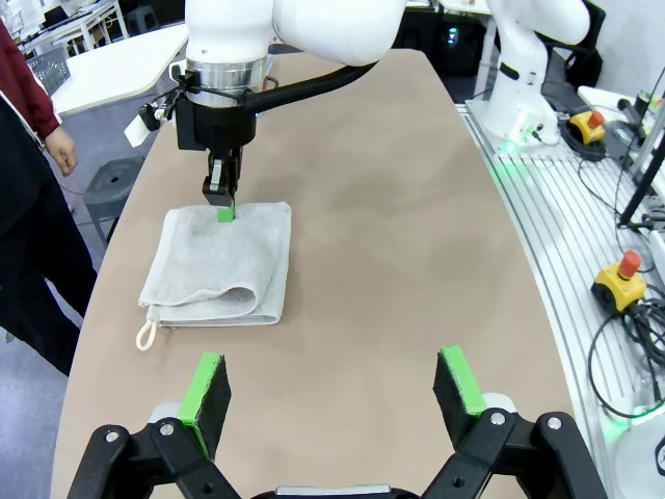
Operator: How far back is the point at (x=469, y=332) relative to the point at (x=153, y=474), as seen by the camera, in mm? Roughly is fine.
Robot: 315
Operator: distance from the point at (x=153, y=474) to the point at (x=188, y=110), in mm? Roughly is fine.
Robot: 373
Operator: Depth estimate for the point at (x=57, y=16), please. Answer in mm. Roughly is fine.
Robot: 2548
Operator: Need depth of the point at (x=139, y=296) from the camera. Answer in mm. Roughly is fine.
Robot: 451
